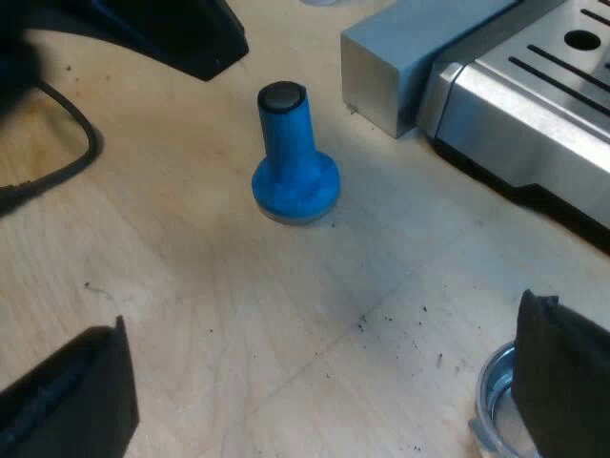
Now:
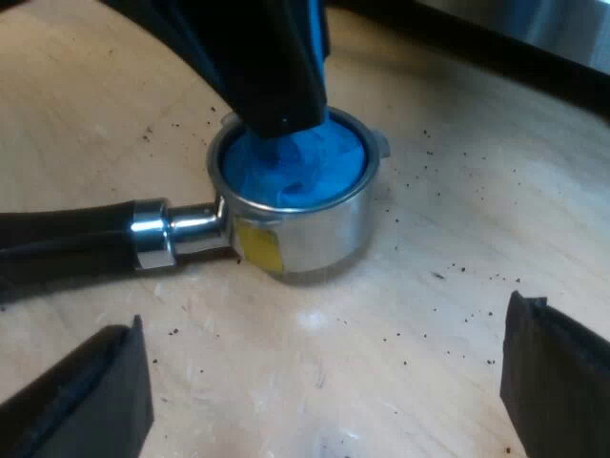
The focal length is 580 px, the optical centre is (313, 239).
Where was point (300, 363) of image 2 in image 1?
out of view
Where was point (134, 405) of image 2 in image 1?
on the gripper
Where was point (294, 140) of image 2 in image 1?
moved
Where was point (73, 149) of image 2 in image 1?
[295, 323]
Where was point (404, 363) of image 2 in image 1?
out of view
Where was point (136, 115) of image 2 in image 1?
[353, 300]
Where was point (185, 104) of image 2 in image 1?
[398, 297]
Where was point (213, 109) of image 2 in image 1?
[424, 308]
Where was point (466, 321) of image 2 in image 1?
out of view
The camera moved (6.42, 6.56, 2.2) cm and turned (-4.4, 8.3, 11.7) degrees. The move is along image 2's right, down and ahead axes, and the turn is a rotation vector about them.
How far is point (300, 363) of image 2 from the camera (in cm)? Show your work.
Match in image 1: out of view, so can't triangulate
Depth ~ 20.4 cm
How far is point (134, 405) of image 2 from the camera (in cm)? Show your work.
Match in image 1: it moves with the camera, so can't triangulate
Depth ~ 10.0 cm
